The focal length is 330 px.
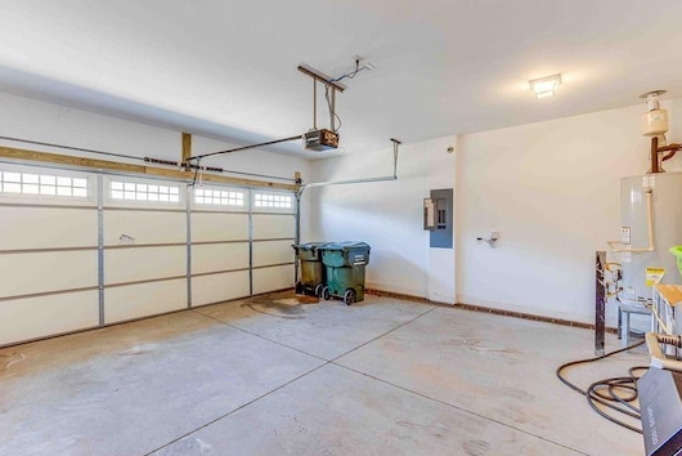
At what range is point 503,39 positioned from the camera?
8.59 ft

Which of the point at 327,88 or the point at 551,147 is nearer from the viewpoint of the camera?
the point at 327,88

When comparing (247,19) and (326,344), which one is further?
(326,344)

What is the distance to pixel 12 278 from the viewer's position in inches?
144

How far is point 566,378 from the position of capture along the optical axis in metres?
2.88

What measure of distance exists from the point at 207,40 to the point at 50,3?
0.95 m

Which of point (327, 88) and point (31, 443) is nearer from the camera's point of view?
point (31, 443)

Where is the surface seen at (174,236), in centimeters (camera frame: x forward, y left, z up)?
(510, 258, -14)

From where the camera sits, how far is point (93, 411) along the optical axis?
2.33 m

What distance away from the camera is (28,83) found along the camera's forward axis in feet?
11.0

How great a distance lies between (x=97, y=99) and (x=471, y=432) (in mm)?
4872

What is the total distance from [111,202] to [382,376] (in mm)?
4120

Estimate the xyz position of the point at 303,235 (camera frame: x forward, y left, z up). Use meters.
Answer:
(7.22, 0.83, -0.17)

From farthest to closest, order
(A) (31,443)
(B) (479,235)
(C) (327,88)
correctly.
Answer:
(B) (479,235) → (C) (327,88) → (A) (31,443)

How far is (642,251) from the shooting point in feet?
11.1

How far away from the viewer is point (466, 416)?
230 cm

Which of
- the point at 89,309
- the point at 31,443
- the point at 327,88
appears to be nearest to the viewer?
the point at 31,443

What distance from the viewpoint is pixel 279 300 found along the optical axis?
5839 millimetres

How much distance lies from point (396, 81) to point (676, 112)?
313 centimetres

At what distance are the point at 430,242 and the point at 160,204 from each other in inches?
169

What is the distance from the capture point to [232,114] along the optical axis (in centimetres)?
432

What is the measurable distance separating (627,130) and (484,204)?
178 centimetres

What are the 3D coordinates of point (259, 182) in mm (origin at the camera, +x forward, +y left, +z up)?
(6292, 1545, 845)
